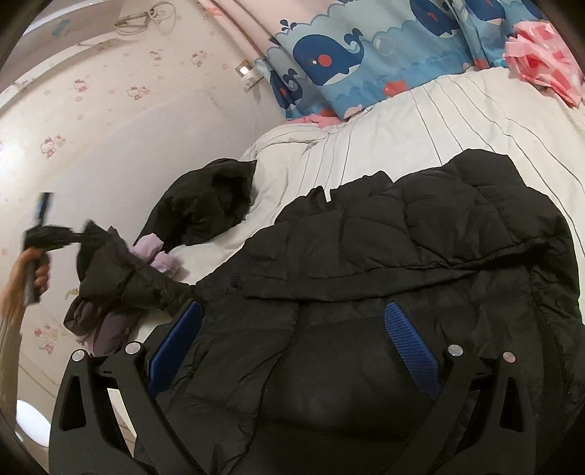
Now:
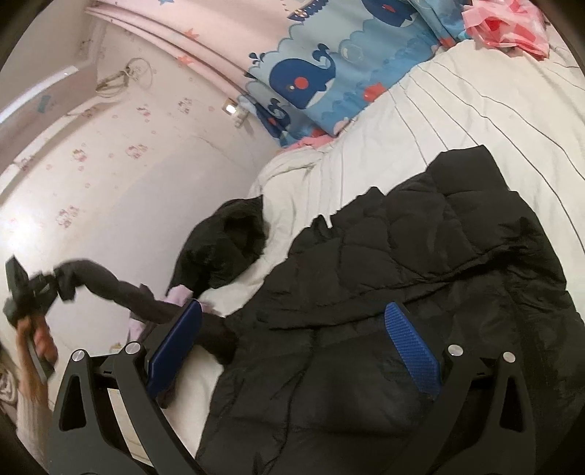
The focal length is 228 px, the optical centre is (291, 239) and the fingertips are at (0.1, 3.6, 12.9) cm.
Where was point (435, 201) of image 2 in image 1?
[464, 187]
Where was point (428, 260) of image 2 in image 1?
[455, 243]
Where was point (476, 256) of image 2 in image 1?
[512, 244]
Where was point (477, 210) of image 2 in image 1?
[514, 200]
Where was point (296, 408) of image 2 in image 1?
[271, 395]
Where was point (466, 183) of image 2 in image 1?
[495, 180]
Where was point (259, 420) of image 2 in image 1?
[223, 404]
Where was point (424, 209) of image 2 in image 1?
[451, 192]
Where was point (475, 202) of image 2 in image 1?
[511, 193]
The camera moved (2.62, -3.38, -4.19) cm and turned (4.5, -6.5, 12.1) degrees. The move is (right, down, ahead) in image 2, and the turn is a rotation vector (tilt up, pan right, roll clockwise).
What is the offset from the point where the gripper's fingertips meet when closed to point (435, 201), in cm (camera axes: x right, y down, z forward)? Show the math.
Same point in image 1: (464, 187)
Lens distortion: too large to triangulate
Depth by eye: about 19.7 cm
Right of the camera: about 14.7 cm
Down from the camera: about -3.9 cm
From the fingertips = (right, down, depth) - fingertips = (14.7, -3.9, 19.7) - (0.1, 3.6, 12.9) = (14.6, -7.5, 6.8) cm
Between the fingers? no
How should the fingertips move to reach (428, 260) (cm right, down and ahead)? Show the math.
Same point in image 1: (455, 243)
Lens distortion: too large to triangulate
Depth by eye: about 17.5 cm
Right of the camera: about 12.1 cm
Down from the camera: about 1.9 cm
From the fingertips = (right, down, depth) - fingertips = (12.1, 1.9, 17.5) - (0.1, 3.6, 12.9) = (12.0, -1.7, 4.6) cm
Between the fingers? no
